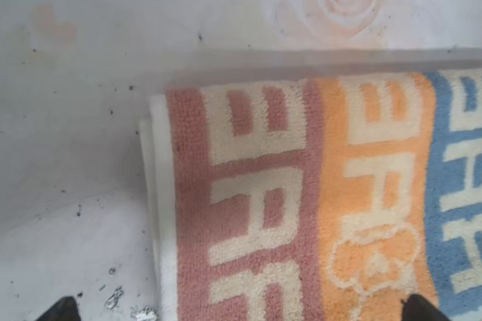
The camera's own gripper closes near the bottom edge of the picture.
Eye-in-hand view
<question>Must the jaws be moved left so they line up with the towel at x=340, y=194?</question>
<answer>No.</answer>
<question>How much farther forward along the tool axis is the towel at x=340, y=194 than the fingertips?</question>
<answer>6.1 cm.</answer>
